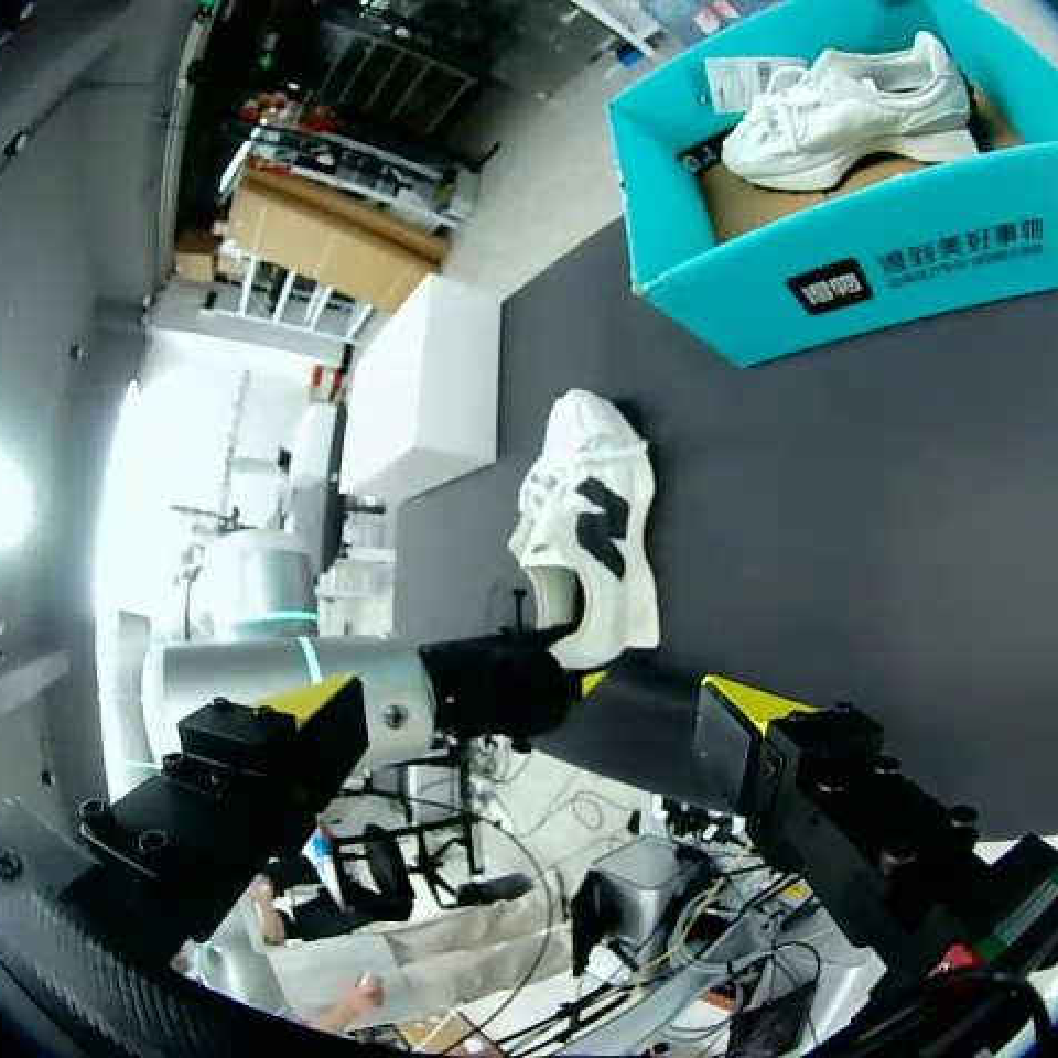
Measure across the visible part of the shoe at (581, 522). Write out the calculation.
True size ≈ 27.7 cm
Edge pixels: (577, 390), (587, 668)
Size in pixels = √((587 - 577)² + (668 - 390)²) = 278 px
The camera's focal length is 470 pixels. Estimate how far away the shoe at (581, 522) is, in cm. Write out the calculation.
Distance = focal length · true size / size in pixels = 470 · 27.7 / 278 = 46.8 cm
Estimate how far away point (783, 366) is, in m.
0.356
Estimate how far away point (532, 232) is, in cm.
219.2
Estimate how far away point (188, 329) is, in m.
3.691
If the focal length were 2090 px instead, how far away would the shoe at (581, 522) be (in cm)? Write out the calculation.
Distance = focal length · true size / size in pixels = 2090 · 27.7 / 278 = 208.2 cm
